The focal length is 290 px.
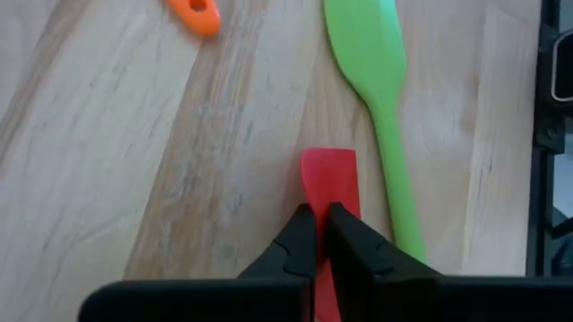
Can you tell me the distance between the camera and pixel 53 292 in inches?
2.99

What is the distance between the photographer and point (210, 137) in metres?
0.093

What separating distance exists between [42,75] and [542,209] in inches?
7.82

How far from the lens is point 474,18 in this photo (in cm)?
12.7

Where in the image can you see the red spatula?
(329,182)

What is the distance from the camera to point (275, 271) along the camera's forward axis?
0.060 meters

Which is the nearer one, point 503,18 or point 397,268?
point 397,268

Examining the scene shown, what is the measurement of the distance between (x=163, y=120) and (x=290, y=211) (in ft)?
0.165

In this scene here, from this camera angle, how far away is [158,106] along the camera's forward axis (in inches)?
3.49

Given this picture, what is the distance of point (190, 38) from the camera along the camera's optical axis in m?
0.093

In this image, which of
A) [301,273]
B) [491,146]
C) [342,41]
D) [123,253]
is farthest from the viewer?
[491,146]

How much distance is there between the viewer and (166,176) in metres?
0.088

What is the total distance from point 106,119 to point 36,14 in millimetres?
32

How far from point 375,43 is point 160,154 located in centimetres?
8.7

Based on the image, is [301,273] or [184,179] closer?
[301,273]

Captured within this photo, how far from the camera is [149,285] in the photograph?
3.6 cm

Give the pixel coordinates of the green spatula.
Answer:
[376, 98]

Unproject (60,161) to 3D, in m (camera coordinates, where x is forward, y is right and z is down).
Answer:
(0.079, -0.063, -0.001)

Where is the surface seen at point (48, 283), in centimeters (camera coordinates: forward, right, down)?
(7.6, -6.3, 3.1)
